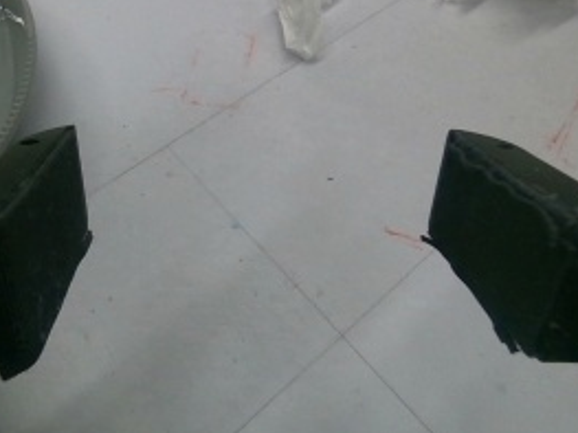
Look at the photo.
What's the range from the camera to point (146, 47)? Approx. 7.9 in
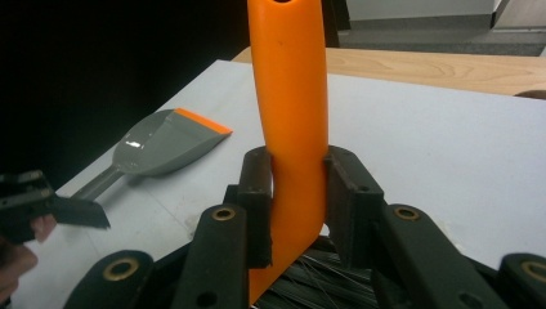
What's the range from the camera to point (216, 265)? Approx. 2.1 in
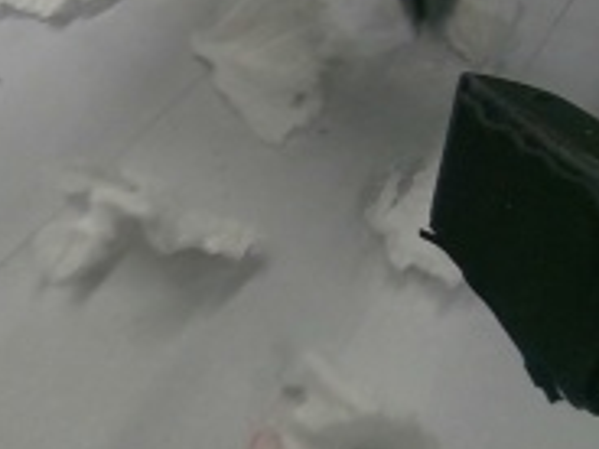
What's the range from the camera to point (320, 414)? Approx. 7.8 in
